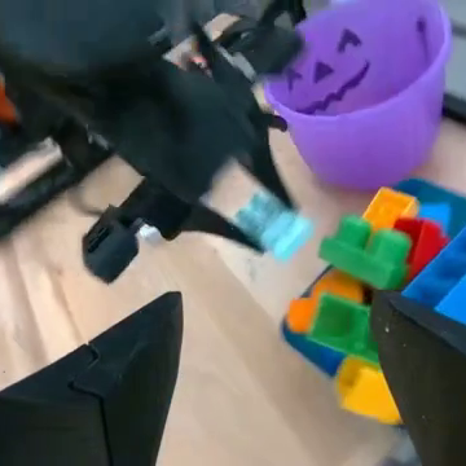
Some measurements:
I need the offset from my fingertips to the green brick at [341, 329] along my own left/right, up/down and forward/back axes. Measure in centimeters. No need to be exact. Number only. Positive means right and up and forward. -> (6, -10, 14)
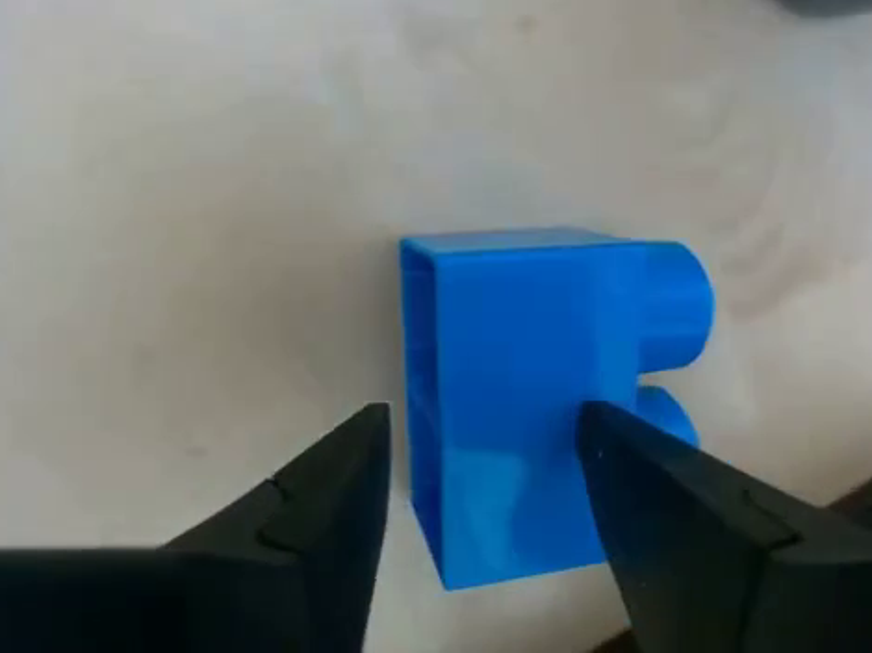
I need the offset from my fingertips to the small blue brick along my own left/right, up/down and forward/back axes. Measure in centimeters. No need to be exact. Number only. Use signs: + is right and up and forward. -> (1, 2, 0)
